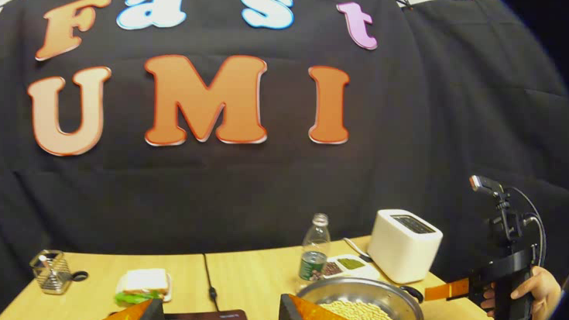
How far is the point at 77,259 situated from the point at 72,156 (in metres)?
0.384

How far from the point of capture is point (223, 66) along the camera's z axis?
67.1 centimetres

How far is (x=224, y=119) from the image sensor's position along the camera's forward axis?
0.691 metres

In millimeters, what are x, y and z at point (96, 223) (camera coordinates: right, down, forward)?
(-602, 227, 607)

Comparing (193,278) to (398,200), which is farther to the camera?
(398,200)

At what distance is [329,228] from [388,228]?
0.824 feet

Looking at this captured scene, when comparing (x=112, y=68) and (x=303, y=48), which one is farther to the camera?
(x=303, y=48)

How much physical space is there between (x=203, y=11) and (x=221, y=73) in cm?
26.8

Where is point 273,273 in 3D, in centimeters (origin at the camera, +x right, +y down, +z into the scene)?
(-1.4, 33.7, 59.6)

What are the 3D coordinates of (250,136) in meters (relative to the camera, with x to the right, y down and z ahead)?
(-0.097, -0.077, 0.716)

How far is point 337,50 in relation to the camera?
763 mm

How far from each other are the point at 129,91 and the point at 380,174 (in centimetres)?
83.6

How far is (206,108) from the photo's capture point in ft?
2.202

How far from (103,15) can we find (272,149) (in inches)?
30.23

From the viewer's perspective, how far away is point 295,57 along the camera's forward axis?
72.7 centimetres

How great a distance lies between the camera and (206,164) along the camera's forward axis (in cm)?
69.1

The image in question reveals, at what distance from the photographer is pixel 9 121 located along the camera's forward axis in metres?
0.437

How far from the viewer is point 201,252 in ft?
2.374

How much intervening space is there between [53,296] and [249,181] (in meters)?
0.676

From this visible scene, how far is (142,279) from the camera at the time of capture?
44.3 centimetres

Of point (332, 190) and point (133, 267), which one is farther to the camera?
point (332, 190)
